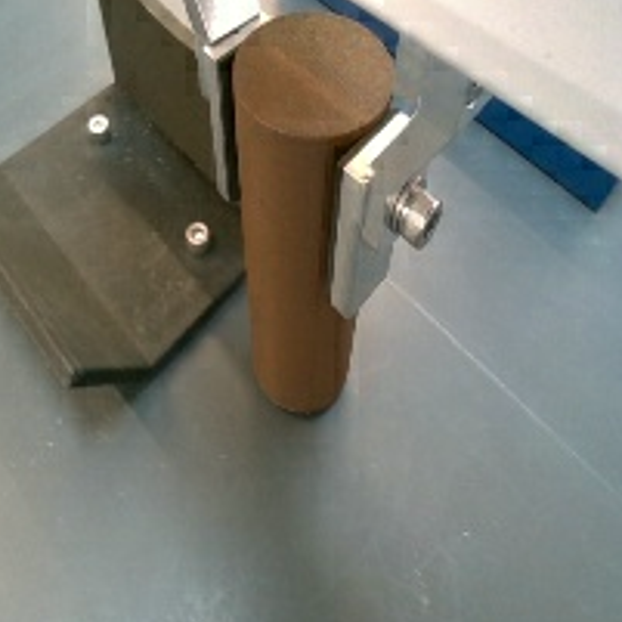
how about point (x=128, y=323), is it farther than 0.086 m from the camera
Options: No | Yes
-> Yes
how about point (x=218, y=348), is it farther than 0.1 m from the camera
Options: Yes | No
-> Yes
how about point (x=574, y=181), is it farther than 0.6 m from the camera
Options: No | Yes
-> No
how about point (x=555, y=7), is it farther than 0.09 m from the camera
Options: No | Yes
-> No
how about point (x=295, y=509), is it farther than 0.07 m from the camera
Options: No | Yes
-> Yes
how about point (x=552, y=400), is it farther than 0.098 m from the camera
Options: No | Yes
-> Yes
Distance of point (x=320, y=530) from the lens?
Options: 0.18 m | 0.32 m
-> 0.18 m
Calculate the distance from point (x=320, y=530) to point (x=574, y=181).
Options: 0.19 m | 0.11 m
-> 0.19 m
